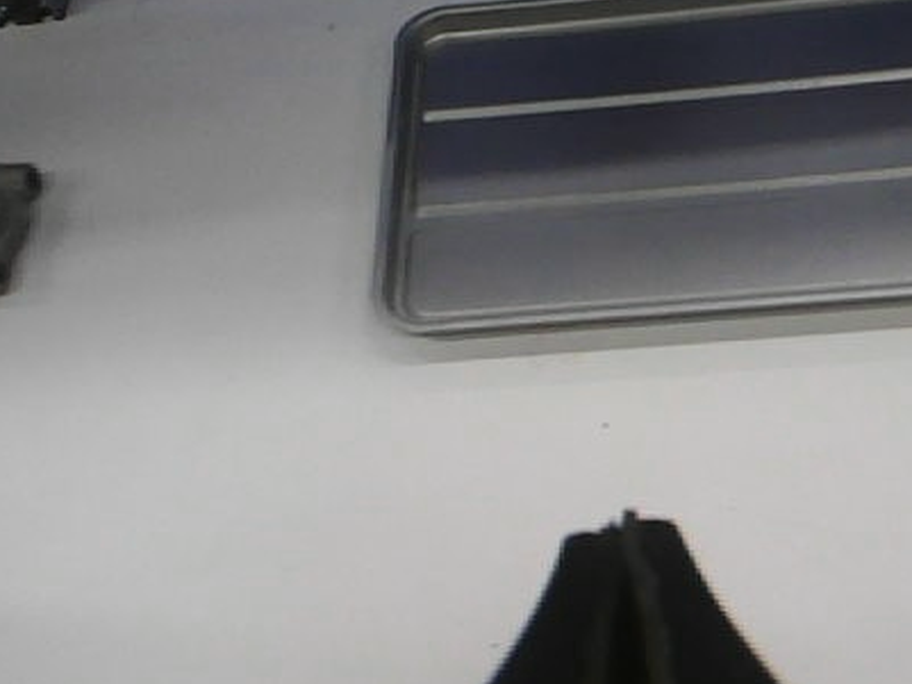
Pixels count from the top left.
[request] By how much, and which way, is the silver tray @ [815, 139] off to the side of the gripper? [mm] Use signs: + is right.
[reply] 67
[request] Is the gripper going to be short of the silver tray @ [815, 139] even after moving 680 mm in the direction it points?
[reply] Nope
